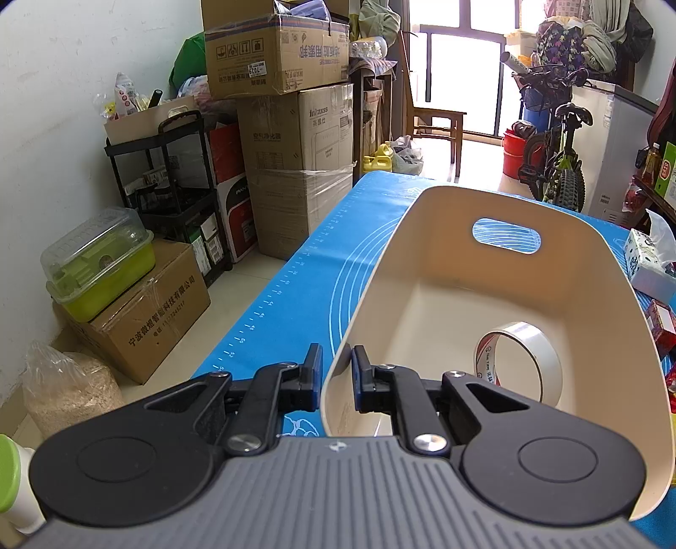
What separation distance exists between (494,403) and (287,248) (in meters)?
1.106

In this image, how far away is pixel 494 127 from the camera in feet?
8.588

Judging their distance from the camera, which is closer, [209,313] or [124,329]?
[124,329]

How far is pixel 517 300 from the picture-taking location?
325 mm

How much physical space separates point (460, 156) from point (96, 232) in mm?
1925

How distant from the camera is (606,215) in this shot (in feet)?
3.631

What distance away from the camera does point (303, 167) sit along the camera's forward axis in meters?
0.918

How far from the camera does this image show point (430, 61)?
2.389 meters

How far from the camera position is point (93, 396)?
1.825 ft

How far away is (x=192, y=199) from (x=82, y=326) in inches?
21.00

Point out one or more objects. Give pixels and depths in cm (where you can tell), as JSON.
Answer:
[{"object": "bicycle", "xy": [554, 156]}, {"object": "cream plastic basket", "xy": [499, 270], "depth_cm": 32.4}]

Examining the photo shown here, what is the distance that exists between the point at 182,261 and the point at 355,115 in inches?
33.97

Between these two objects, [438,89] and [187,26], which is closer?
[187,26]

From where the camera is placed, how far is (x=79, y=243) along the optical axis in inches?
24.51

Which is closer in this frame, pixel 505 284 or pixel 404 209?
pixel 505 284

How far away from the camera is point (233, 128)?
92.6 centimetres

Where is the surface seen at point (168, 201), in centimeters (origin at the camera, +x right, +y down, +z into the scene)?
(-55.7, -24.3, 89.5)

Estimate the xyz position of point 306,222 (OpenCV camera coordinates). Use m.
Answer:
(-0.113, -0.179, 1.034)
